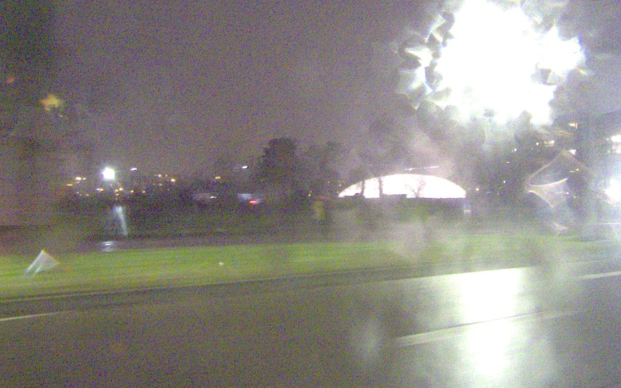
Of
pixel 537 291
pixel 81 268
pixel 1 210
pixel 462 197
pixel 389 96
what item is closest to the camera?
pixel 537 291

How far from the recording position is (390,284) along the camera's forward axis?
7940 mm

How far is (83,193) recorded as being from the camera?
1671 inches

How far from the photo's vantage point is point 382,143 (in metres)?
29.7

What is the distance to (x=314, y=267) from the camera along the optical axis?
26.5 ft

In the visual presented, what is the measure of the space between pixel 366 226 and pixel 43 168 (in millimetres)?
17438

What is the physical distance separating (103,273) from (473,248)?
807 centimetres

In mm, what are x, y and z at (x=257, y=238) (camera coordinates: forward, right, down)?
(11419, -1263, 1021)

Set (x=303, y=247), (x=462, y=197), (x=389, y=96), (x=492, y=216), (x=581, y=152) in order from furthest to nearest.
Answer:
1. (x=492, y=216)
2. (x=462, y=197)
3. (x=389, y=96)
4. (x=581, y=152)
5. (x=303, y=247)

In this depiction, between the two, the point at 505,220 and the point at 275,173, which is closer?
the point at 275,173

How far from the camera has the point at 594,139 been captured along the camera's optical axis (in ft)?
45.3

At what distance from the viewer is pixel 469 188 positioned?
31302 mm

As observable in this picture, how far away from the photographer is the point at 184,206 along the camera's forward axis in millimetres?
49631

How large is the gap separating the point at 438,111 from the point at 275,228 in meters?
13.2

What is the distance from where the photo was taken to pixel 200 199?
171ft

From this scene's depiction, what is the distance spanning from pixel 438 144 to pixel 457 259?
21067 mm

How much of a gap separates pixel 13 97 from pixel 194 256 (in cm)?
2087

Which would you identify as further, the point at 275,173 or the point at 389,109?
the point at 389,109

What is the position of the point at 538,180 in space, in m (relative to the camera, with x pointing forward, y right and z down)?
(35.88, 17.43, -0.95)

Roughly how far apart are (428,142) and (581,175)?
15515 mm

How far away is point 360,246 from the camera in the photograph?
11354 millimetres

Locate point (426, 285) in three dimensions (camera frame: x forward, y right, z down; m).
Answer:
(7.80, 1.92, 1.45)

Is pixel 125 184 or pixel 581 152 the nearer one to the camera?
pixel 581 152
